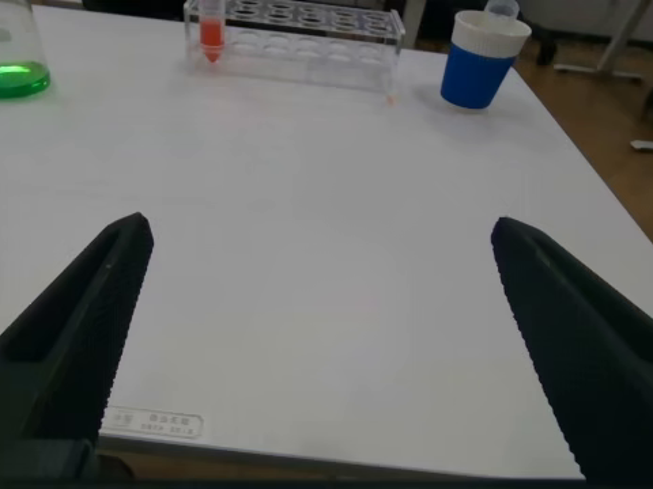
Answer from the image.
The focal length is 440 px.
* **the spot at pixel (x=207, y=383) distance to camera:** 22.9 centimetres.
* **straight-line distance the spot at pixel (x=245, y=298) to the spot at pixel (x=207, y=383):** 6.3 centimetres.
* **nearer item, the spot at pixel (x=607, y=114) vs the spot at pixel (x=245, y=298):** The spot at pixel (x=245, y=298).
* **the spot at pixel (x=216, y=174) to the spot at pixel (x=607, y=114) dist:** 262.1 centimetres.
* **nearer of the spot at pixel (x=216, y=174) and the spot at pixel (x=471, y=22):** The spot at pixel (x=216, y=174).
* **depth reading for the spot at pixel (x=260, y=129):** 42.7 centimetres.
